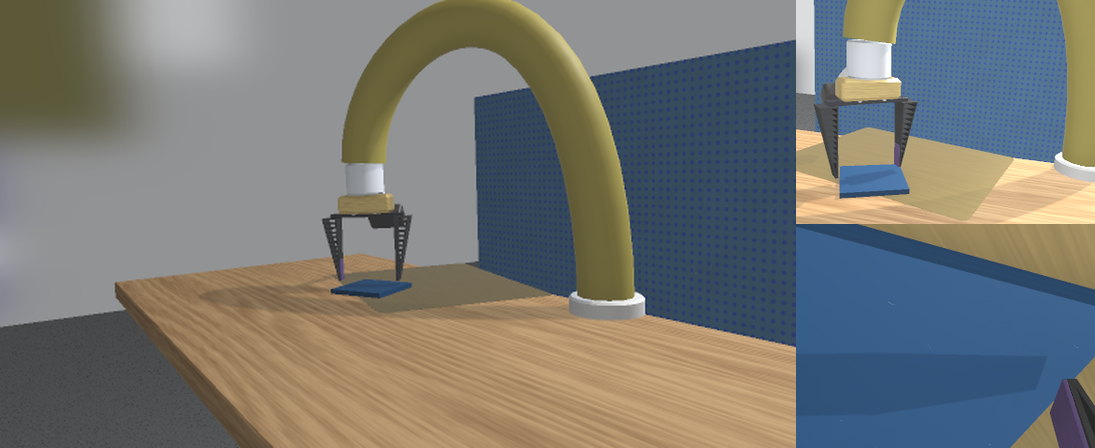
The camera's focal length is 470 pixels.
Can you tell how far the tile at (913,347) is from the camera, in meters? Answer: 0.127 m
Is it the point at (891,238) or the point at (909,434) that's farther from the camera? Answer: the point at (909,434)
Can you tell how far the point at (1012,295) is from the camera, in meters? Answer: 0.117 m
What's the range from the camera to the point at (806,275), in meters? Answer: 0.107 m
How far does the point at (885,234) lie from the point of view of this shot, in meters? Answer: 0.108 m
